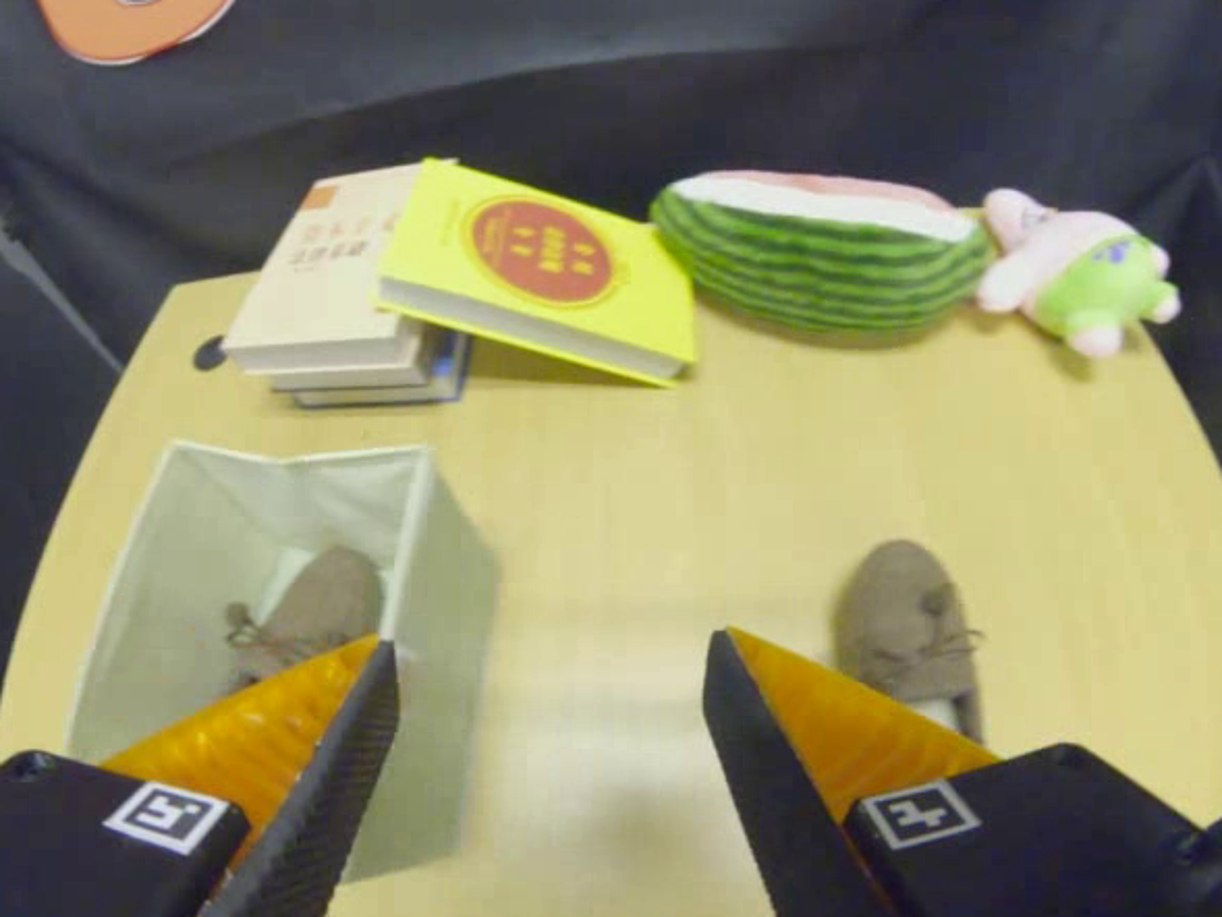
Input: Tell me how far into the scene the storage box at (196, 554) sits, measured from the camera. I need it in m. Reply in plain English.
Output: The storage box at (196, 554) has a depth from the camera of 0.393m.
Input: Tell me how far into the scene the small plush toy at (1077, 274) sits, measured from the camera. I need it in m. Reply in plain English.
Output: The small plush toy at (1077, 274) has a depth from the camera of 0.448m.
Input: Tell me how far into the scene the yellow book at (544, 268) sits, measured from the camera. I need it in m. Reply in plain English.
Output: The yellow book at (544, 268) has a depth from the camera of 0.545m.
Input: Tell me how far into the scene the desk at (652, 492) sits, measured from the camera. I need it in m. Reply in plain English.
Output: The desk at (652, 492) has a depth from the camera of 0.498m.
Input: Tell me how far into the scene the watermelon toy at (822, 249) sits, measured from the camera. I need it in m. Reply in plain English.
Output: The watermelon toy at (822, 249) has a depth from the camera of 0.478m.
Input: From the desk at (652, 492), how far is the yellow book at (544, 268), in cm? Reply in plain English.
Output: A string stretched from the desk at (652, 492) to the yellow book at (544, 268) would measure 22.4cm.
